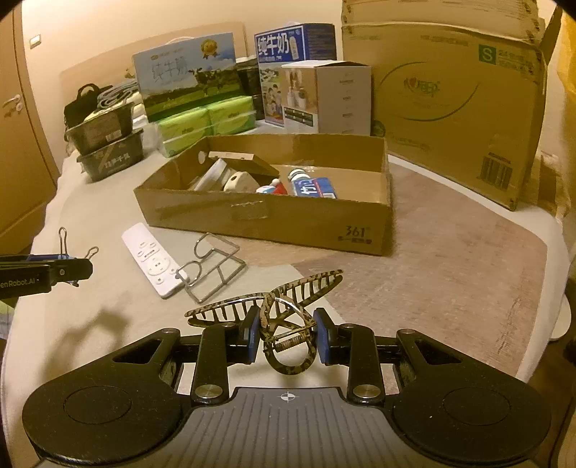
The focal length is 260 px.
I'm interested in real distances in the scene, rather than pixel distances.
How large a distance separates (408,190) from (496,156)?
6.56 inches

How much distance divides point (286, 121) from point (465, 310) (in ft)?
1.59

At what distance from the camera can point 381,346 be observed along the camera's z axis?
0.09 m

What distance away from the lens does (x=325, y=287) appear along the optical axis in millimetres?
161

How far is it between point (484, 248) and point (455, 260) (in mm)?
56

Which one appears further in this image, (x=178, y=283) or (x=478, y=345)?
(x=178, y=283)

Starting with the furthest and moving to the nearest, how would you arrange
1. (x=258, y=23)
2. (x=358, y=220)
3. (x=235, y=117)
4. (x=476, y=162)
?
(x=258, y=23) > (x=235, y=117) > (x=476, y=162) > (x=358, y=220)

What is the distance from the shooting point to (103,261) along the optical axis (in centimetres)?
32.0

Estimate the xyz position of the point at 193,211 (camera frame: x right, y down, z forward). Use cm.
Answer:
(-11.7, -4.8, 32.0)

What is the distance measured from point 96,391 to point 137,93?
1.42 meters

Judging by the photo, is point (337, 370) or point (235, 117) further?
point (235, 117)

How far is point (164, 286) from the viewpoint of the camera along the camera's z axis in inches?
10.50

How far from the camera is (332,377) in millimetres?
188

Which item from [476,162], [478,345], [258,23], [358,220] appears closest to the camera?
[478,345]

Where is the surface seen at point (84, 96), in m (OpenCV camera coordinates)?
(-1.194, -0.899, 1.050)

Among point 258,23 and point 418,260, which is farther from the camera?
point 258,23

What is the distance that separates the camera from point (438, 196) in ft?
1.21

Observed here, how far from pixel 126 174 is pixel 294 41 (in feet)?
1.66

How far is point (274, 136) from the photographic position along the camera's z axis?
1.451 feet

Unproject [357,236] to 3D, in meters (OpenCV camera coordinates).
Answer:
(0.073, -0.013, 0.277)

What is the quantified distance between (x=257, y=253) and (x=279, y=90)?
0.51 meters

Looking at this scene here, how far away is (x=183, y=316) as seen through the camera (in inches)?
9.69

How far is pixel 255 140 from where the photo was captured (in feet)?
1.50
